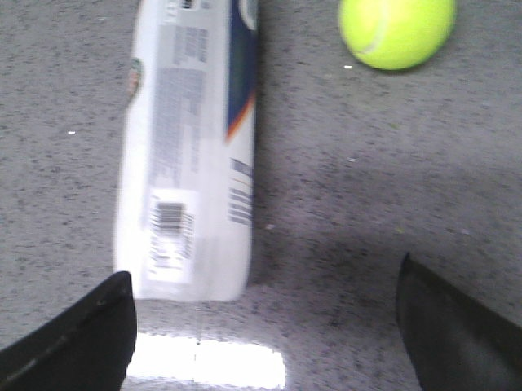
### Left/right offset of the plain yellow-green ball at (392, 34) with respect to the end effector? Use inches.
right 2.9 inches

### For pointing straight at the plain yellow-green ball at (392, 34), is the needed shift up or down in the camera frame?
up

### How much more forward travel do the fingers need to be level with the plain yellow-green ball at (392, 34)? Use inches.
approximately 6.1 inches

